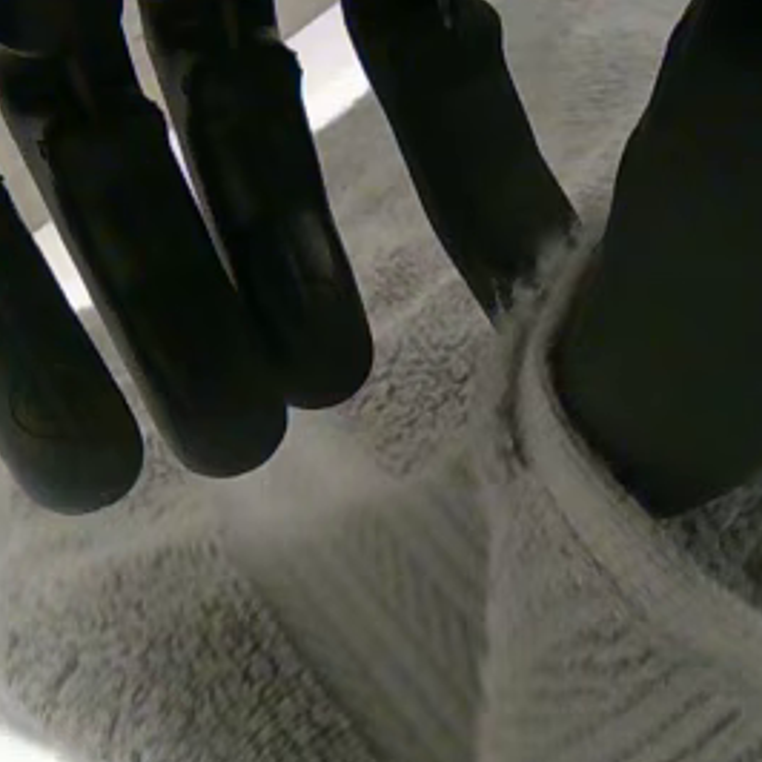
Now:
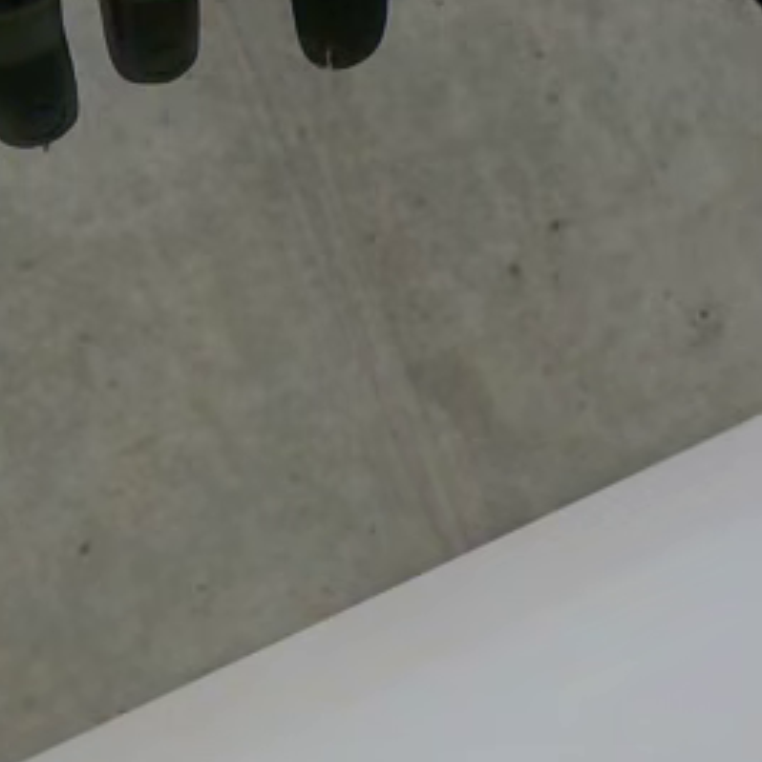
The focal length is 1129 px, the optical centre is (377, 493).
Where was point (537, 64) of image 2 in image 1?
out of view
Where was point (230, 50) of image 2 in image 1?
out of view
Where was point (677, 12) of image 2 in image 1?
out of view
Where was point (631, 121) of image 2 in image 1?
out of view
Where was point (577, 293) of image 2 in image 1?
out of view
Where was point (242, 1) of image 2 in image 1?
out of view
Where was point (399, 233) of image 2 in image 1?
out of view
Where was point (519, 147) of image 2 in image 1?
out of view
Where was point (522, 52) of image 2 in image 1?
out of view
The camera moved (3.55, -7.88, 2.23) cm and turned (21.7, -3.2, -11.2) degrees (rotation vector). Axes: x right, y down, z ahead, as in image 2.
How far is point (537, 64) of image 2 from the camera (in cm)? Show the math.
Match in image 1: out of view, so can't triangulate
Estimated depth ~ 69.9 cm
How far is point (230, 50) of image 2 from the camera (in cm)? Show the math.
Match in image 1: out of view, so can't triangulate
Estimated depth ~ 65.4 cm
